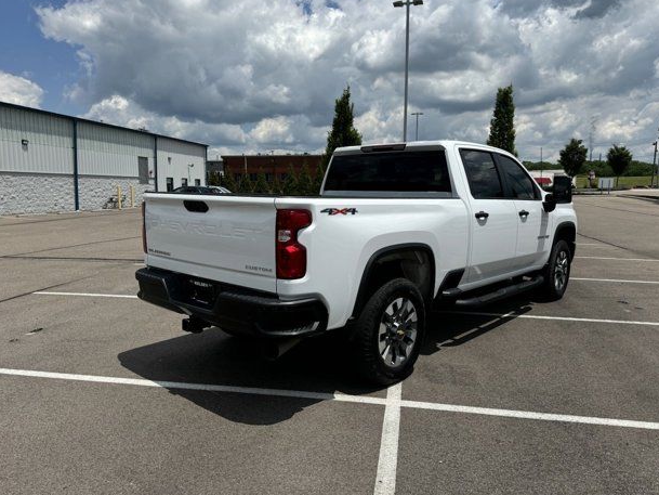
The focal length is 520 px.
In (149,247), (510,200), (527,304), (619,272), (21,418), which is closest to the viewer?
(21,418)

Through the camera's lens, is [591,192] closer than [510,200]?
No

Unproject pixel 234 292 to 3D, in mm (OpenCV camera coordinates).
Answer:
(-681, 325, 3690)

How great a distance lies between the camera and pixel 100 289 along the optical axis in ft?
26.0

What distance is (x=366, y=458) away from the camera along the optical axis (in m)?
3.12

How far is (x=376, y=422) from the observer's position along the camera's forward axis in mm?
3587

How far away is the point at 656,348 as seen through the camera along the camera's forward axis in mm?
5251

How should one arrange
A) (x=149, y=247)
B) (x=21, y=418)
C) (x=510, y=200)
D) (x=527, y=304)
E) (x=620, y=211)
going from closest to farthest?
(x=21, y=418) < (x=149, y=247) < (x=510, y=200) < (x=527, y=304) < (x=620, y=211)

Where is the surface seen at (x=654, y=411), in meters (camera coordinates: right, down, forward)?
(2.37, 1.19, 3.78)

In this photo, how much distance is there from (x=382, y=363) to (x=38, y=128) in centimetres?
3335

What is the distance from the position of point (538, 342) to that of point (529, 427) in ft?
6.74

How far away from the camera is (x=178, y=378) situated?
441 centimetres

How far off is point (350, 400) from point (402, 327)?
74 centimetres

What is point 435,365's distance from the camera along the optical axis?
4.75m

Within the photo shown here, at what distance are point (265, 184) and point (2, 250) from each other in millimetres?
37884

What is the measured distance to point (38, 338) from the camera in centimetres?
546

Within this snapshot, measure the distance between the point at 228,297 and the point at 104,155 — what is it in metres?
37.8

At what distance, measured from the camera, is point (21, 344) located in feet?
17.2

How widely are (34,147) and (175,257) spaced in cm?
3175

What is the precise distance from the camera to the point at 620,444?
130 inches

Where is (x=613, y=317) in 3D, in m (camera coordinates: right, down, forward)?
(3.53, 0.87, 6.45)

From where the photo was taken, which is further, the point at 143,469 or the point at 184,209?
the point at 184,209

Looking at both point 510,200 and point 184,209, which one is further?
point 510,200
